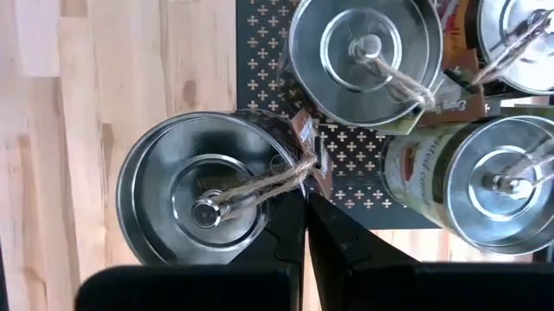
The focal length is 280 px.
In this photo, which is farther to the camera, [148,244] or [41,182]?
[41,182]

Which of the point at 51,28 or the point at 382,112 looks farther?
the point at 51,28

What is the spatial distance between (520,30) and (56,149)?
1.508 ft

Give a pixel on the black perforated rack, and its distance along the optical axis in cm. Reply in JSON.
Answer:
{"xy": [346, 147], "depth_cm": 23.1}

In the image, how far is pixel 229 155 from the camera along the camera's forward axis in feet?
0.38

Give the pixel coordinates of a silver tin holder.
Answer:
[203,189]

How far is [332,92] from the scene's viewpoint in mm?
134

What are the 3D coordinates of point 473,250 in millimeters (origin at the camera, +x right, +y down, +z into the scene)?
(269, 135, 392)

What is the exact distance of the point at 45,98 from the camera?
13.51 inches

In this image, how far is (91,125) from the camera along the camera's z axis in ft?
1.15

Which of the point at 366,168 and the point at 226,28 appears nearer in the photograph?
the point at 366,168

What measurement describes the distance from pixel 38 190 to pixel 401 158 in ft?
1.41

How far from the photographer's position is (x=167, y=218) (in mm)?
118

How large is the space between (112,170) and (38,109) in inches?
4.53

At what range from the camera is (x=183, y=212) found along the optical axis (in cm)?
11.8

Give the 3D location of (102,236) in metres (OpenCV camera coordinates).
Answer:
(-0.235, 0.106, 0.365)

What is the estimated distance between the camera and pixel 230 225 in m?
0.11

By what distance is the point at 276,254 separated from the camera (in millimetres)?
61

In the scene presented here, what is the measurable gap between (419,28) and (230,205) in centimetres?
11.8
